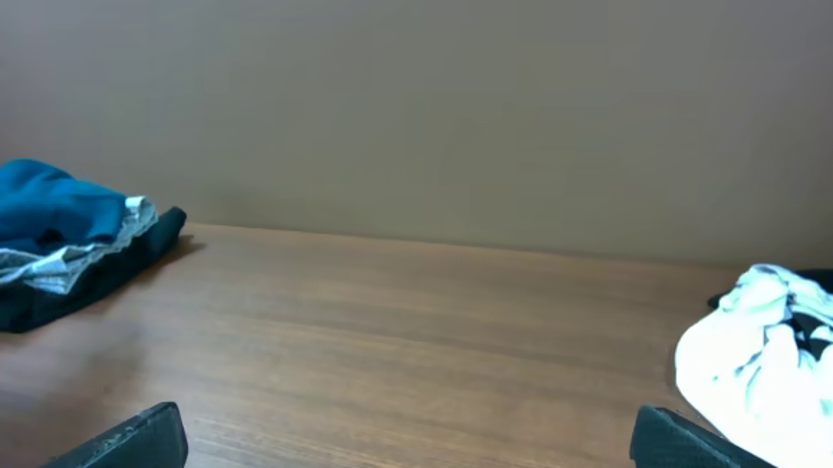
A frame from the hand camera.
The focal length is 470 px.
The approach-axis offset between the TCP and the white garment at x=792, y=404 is 20 centimetres.
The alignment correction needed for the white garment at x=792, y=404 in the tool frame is 27 centimetres right and 17 centimetres down.
